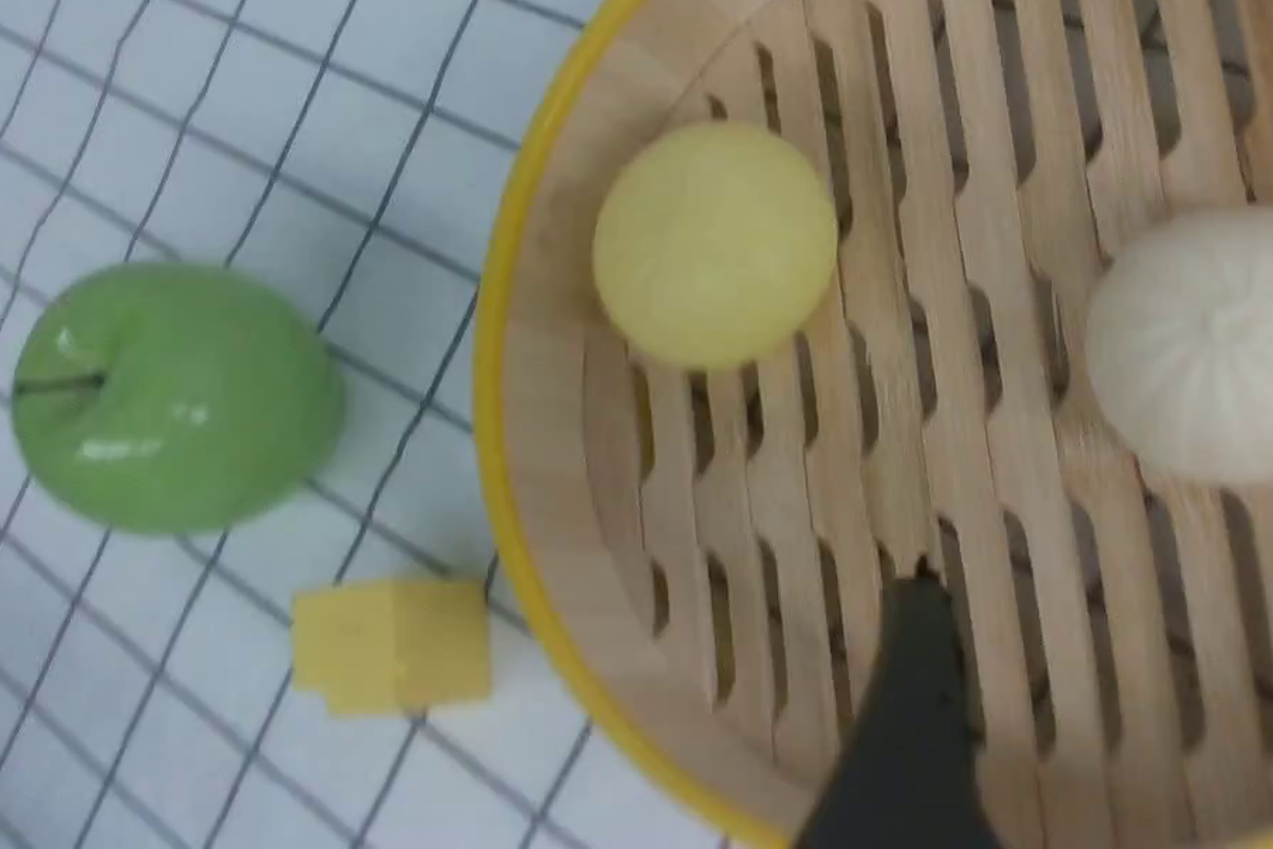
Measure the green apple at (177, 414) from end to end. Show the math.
Real size ≈ 7.1 cm
Endpoints: (177, 264), (177, 532)
Size in pixels = 532 - 264 = 268 px
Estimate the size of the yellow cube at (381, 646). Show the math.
Real size ≈ 4.9 cm
Endpoints: (294, 649), (488, 644)
Size in pixels = sqrt((488 - 294)^2 + (649 - 644)^2) = 194 px
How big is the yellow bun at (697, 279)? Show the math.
Real size ≈ 5.3 cm
Endpoints: (658, 359), (770, 134)
Size in pixels = sqrt((770 - 658)^2 + (359 - 134)^2) = 251 px
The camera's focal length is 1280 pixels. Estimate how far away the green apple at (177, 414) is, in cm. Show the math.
Depth = focal length * real size / size in pixels = 1280 * 7.1 / 268 = 33.9 cm
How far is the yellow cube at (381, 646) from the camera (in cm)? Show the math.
Depth = focal length * real size / size in pixels = 1280 * 4.9 / 194 = 32.3 cm
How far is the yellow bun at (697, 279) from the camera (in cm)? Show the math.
Depth = focal length * real size / size in pixels = 1280 * 5.3 / 251 = 27.0 cm
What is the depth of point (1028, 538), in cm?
26.0
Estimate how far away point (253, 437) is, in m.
0.335
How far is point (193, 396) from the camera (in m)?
0.329
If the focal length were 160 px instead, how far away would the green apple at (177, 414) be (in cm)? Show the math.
Depth = focal length * real size / size in pixels = 160 * 7.1 / 268 = 4.2 cm
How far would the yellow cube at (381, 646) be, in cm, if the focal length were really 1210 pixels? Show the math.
Depth = focal length * real size / size in pixels = 1210 * 4.9 / 194 = 30.6 cm
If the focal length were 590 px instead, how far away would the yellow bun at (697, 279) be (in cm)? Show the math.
Depth = focal length * real size / size in pixels = 590 * 5.3 / 251 = 12.5 cm
